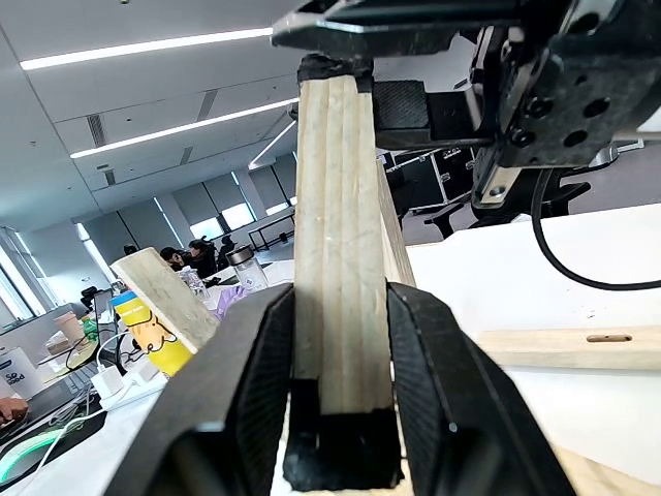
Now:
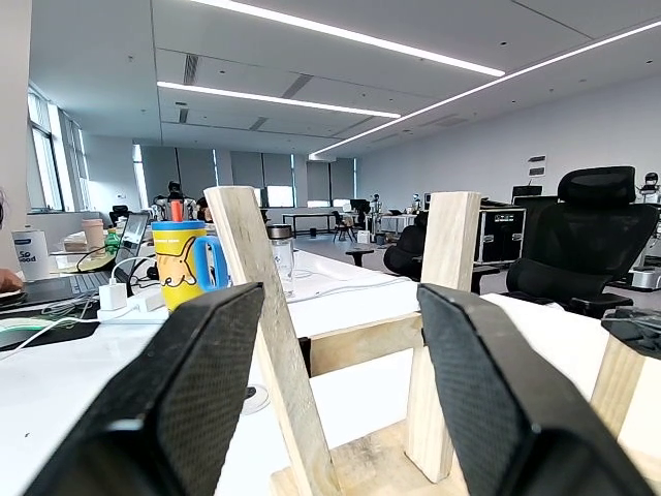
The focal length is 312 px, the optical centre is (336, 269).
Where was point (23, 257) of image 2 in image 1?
[11, 379]
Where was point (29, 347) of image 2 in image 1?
[47, 464]
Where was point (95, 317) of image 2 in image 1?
[100, 408]
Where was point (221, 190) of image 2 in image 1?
[120, 263]
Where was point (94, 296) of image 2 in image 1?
[91, 388]
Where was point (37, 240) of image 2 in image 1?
[17, 357]
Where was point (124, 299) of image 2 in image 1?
[119, 380]
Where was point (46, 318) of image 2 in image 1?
[55, 428]
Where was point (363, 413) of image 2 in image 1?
hidden
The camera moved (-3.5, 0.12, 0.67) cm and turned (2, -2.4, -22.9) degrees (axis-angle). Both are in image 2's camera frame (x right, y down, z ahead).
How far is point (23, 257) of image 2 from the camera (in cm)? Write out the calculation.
In image 1: (11, 379)
Lens distortion: small
Corrected for the turn = (11, 379) rotated by (-2, 2.4, 22.9) degrees = (17, 258)
Shift in x = 17 − 23 = -6 px, too small to triangulate
Estimated depth ≈ 105.0 cm
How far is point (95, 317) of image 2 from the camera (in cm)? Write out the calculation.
In image 1: (100, 408)
Lens distortion: small
Corrected for the turn = (100, 408) rotated by (-2, 2.4, 22.9) degrees = (81, 317)
Shift in x = 81 − 95 = -14 px
Pixels from centre = 81 − 336 = -255 px
Depth = (focal length × move right − pixels from centre × move ahead) ÷ shift = (312 × (-3.5) − (-255) × 0.67) ÷ (-14) = (-1092 − (-170.85)) ÷ (-14) = -921.15 ÷ (-14) = 65.8 cm
